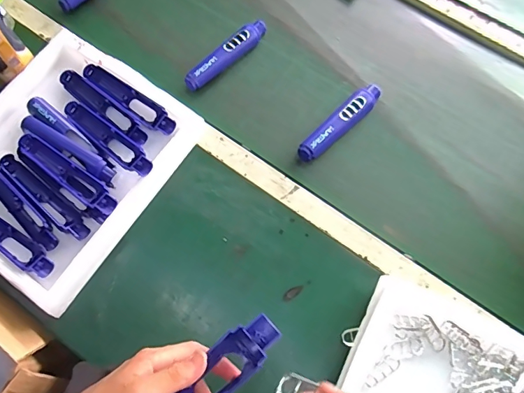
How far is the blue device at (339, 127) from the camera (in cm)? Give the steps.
Edge pixels: (300, 160), (378, 86)
Physical size ~ 16.9 cm
Size in the image = sqrt((378 - 300)**2 + (160 - 86)**2) = 108 px
Focal length ~ 440 px
Distance = focal length * physical size / size in the image = 440 * 16.9 / 108 = 68.9 cm
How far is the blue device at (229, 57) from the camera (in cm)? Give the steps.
Edge pixels: (186, 86), (265, 24)
Physical size ~ 16.8 cm
Size in the image = sqrt((265 - 186)**2 + (86 - 24)**2) = 100 px
Distance = focal length * physical size / size in the image = 440 * 16.8 / 100 = 73.9 cm
